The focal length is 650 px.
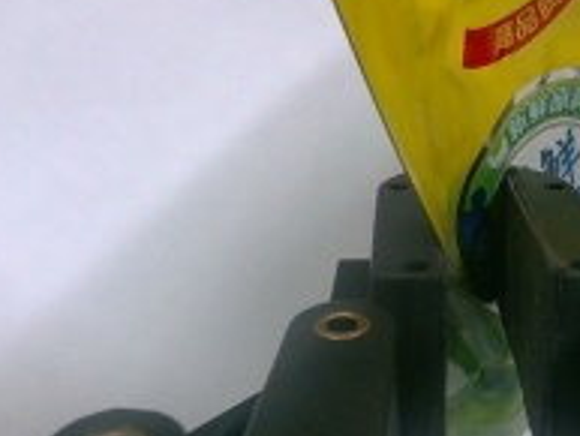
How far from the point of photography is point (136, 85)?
26.4cm

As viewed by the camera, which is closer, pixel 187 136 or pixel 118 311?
pixel 118 311

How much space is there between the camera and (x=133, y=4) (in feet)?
0.990

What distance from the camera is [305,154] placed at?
0.238 meters

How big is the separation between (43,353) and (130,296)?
0.026m

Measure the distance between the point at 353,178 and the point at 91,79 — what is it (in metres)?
0.108

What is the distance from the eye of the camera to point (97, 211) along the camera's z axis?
22.1cm

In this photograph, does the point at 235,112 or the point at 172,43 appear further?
the point at 172,43

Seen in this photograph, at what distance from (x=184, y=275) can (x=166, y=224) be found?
0.070 ft

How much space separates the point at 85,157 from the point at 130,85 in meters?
0.041

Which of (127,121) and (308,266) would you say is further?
(127,121)

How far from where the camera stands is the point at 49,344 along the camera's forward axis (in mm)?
190

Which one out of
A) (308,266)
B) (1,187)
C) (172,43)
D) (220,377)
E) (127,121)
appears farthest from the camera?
(172,43)

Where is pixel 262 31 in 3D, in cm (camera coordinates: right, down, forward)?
(-1.0, -8.0, 28.9)

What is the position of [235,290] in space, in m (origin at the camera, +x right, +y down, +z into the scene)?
(-0.015, 0.022, 0.200)

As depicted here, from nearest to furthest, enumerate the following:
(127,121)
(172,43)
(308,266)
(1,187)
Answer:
(308,266), (1,187), (127,121), (172,43)

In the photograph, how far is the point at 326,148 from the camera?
9.47 inches

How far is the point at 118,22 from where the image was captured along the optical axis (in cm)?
29.2

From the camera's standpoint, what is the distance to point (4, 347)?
0.189 metres

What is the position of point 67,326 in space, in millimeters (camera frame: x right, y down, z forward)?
(-59, 30, 193)

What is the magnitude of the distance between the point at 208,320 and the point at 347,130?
9.4 centimetres

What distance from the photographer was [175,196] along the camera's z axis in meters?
0.225

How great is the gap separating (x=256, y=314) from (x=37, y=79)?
0.135m
